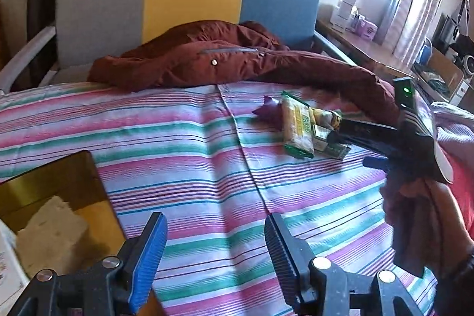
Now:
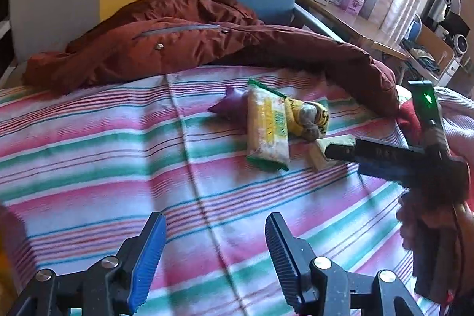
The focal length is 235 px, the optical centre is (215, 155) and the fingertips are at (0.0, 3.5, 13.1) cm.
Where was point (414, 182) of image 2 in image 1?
[393, 159]
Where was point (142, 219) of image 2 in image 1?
[206, 182]
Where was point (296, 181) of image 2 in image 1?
[319, 166]
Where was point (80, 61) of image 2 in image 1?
[151, 66]
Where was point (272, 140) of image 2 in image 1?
[301, 134]
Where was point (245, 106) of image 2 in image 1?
[280, 111]
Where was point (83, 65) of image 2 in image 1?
[154, 70]
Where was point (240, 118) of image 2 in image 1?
[275, 121]
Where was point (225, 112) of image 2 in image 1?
[264, 115]
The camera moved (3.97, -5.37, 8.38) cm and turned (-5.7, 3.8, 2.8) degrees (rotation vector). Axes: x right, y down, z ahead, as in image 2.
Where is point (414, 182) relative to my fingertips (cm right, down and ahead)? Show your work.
Same point in image 1: (393, 159)
Lens distortion: too large to triangulate
Depth by eye: about 14.8 cm
Right of the camera: about 17.4 cm
Down from the camera: about 2.4 cm
From the fingertips = (right, down, depth) - fingertips = (17.4, 2.4, 14.8) - (0.0, 3.5, 13.1) = (17.4, -1.1, 1.7) cm
Between the fingers? no
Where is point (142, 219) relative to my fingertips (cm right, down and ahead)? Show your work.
Same point in image 1: (206, 182)
Lens distortion: small
With the camera's turn undone = (206, 182) rotated by (5.7, -3.8, -2.8) degrees = (191, 159)
Parallax in y = 159 - 219 = -60 px
Pixels from centre = 159 - 155 = 4 px
Depth = (focal length * move down - pixels from centre * move ahead) / parallax = (235 * (-5.37) - 4 * 8.38) / (-60) = (-1261.95 - 33.52) / (-60) = -1295.47 / (-60) = 21.6 cm
Right of the camera: about -7.1 cm
Down from the camera: about 6.2 cm
From the fingertips = (right, down, depth) - fingertips = (-7.1, 6.2, 21.6) - (0.0, 3.5, 13.1) = (-7.1, 2.7, 8.5) cm
Between the fingers? no
